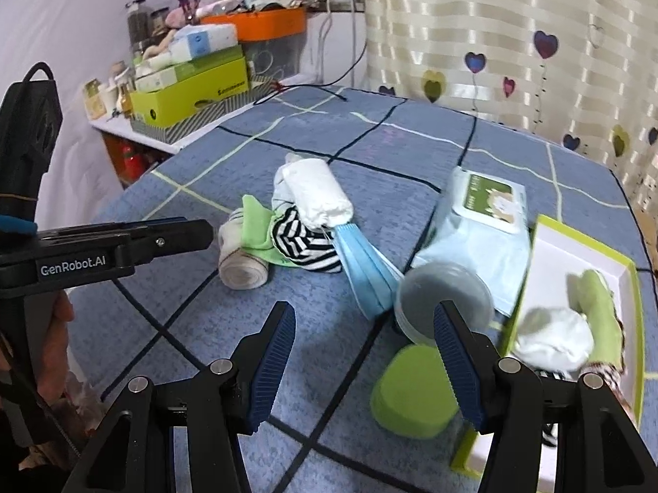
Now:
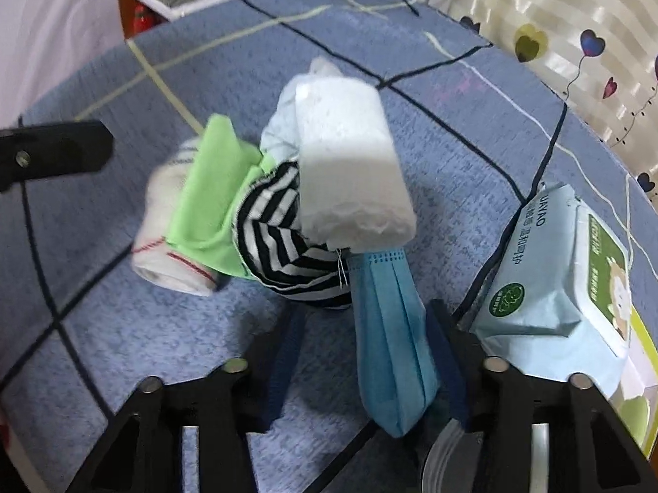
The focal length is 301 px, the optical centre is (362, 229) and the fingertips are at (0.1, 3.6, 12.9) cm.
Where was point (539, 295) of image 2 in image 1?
[442, 222]
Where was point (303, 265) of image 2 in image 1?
[311, 248]
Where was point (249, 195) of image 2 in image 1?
[275, 225]
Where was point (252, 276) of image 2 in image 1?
[287, 262]
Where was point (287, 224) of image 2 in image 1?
[297, 234]
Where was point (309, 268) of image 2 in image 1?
[315, 249]
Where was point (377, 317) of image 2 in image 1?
[355, 262]
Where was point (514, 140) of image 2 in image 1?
[429, 159]
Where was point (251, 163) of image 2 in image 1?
[271, 214]
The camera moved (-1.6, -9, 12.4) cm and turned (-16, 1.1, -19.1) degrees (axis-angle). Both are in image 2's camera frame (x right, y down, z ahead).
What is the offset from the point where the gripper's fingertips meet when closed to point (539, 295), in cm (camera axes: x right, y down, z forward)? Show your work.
Same point in image 1: (442, 222)
Lens distortion: too large to triangulate
Depth by eye ≈ 13.5 cm
Right of the camera ≈ 9.3 cm
Down from the camera ≈ 3.4 cm
Offset = (right, down, depth) − fingertips = (9.3, 3.4, 13.5) − (0.1, 3.6, 12.9) = (9.2, -0.2, 0.6) cm
Between the fingers? no
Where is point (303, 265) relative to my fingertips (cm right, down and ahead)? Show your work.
Same point in image 1: (311, 248)
Lens distortion: small
With the camera's turn undone = (311, 248) rotated by (16, -1.1, 19.1) degrees = (314, 145)
Parallax in y = 145 − 265 = -120 px
Pixels from centre = 145 − 229 = -84 px
Depth = (focal length × move down − pixels from centre × move ahead) ÷ parallax = (301 × (-9) − (-84) × 12.4) ÷ (-120) = (-2709 − (-1041.6)) ÷ (-120) = -1667.4 ÷ (-120) = 13.9 cm
Right of the camera = (x − centre x) × depth ÷ focal length = (303 − 362) × 13.9 ÷ 301 = -2.7 cm
Down from the camera = (y − centre y) × depth ÷ focal length = (265 − 229) × 13.9 ÷ 301 = 1.7 cm
Offset = (right, down, depth) − fingertips = (-2.7, 1.7, 13.9) − (0.1, 3.6, 12.9) = (-2.8, -1.9, 1.0) cm
Between the fingers? maybe
